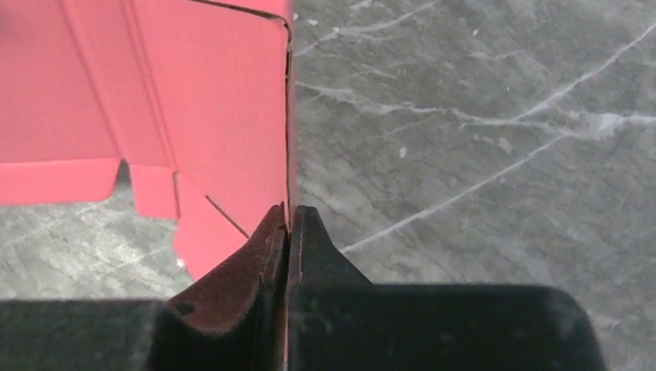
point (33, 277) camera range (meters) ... 0.263
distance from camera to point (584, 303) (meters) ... 0.267
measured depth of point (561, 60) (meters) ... 0.263
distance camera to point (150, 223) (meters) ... 0.263
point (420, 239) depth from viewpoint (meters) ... 0.265
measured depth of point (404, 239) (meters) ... 0.265
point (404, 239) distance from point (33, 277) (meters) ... 0.200
